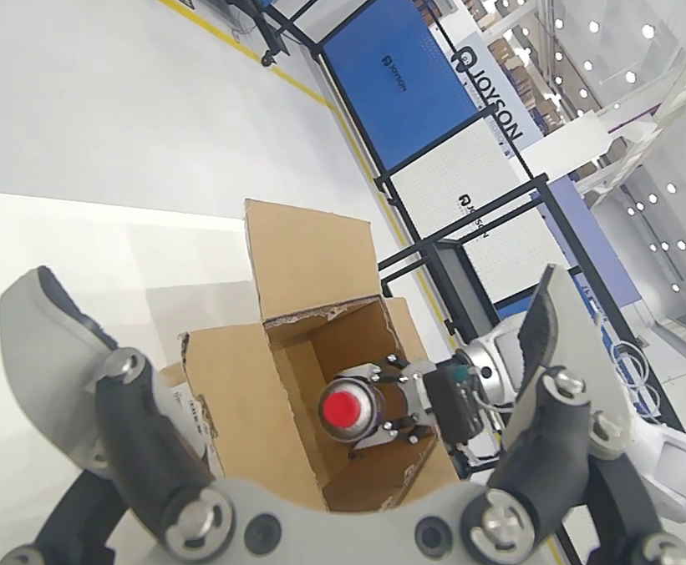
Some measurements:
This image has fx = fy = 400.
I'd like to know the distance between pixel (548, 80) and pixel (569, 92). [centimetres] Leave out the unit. 31.2
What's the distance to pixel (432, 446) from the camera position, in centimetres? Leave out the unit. 57.3
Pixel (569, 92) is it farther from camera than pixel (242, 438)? Yes.
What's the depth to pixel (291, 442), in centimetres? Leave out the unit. 34.7
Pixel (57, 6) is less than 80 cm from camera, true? No.
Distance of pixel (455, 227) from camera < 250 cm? Yes.
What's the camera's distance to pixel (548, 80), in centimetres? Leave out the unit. 499.0
